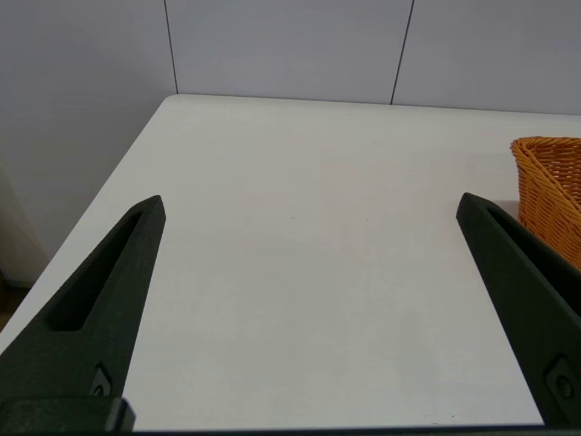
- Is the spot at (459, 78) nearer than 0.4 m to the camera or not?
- nope
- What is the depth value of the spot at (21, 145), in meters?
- 0.768 m
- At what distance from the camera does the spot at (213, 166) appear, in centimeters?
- 51.8 cm
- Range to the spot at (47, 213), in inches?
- 34.9 in
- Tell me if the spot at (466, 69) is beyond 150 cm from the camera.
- nope
